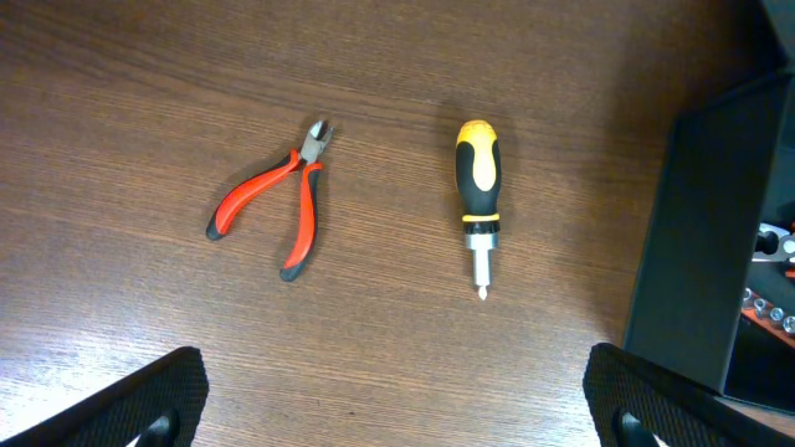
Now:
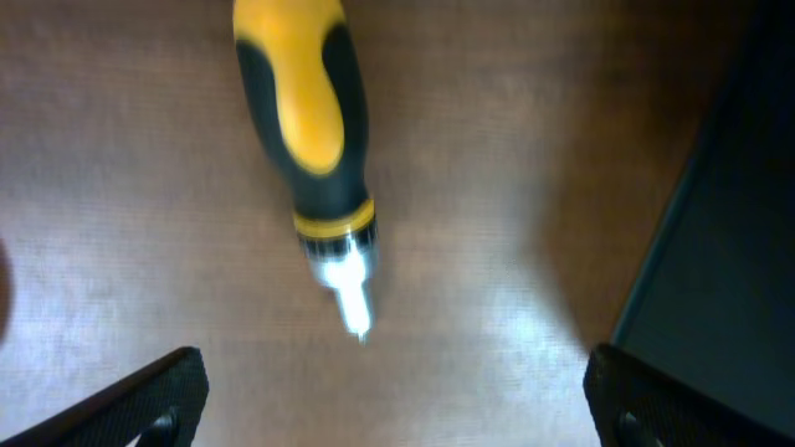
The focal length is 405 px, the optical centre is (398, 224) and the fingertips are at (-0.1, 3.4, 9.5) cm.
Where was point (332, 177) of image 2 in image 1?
[488, 194]
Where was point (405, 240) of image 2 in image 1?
[506, 245]
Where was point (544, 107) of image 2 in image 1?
[574, 188]
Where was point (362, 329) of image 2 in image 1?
[484, 284]
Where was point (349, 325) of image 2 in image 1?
[477, 282]
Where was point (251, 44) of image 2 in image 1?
[467, 142]
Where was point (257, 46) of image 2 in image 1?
[469, 143]
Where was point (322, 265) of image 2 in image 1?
[471, 235]
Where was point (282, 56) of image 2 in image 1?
[478, 146]
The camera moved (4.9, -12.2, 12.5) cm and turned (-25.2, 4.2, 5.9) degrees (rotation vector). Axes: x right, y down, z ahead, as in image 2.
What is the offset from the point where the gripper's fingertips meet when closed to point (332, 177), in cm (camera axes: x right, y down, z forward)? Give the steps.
Same point in image 1: (488, 194)
Lens distortion: small
Corrected for the turn = (488, 194) rotated by (25.2, -4.2, -5.9) degrees = (454, -12)
Disparity in y = -12 − 177 = -189 px
Pixels from centre = -12 − 224 = -236 px
Depth = (focal length × move down − pixels from centre × move ahead) / disparity = (405 × (-12.2) − (-236) × 12.5) / (-189) = (-4941 − (-2950)) / (-189) = -1991 / (-189) = 10.5 cm
Right of the camera = (x − centre x) × depth / focal length = (332 − 398) × 10.5 / 405 = -1.7 cm
Down from the camera = (y − centre y) × depth / focal length = (177 − 224) × 10.5 / 405 = -1.2 cm
From the fingertips = (right, down, depth) − fingertips = (-1.7, -1.2, 10.5) − (-0.1, 3.4, 9.5) = (-1.6, -4.6, 1.0) cm
Would closing now pinch that exact spot? no
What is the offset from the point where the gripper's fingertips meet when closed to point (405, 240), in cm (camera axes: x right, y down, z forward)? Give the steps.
Same point in image 1: (506, 245)
Lens distortion: small
Corrected for the turn = (506, 245) rotated by (25.2, -4.2, -5.9) degrees = (474, 49)
Disparity in y = 49 − 240 = -191 px
Pixels from centre = 49 − 224 = -175 px
Depth = (focal length × move down − pixels from centre × move ahead) / disparity = (405 × (-12.2) − (-175) × 12.5) / (-191) = (-4941 − (-2187.5)) / (-191) = -2753.5 / (-191) = 14.4 cm
Right of the camera = (x − centre x) × depth / focal length = (405 − 398) × 14.4 / 405 = 0.2 cm
Down from the camera = (y − centre y) × depth / focal length = (240 − 224) × 14.4 / 405 = 0.6 cm
From the fingertips = (right, down, depth) − fingertips = (0.2, 0.6, 14.4) − (-0.1, 3.4, 9.5) = (0.3, -2.8, 4.9) cm
Would closing now pinch that exact spot? no
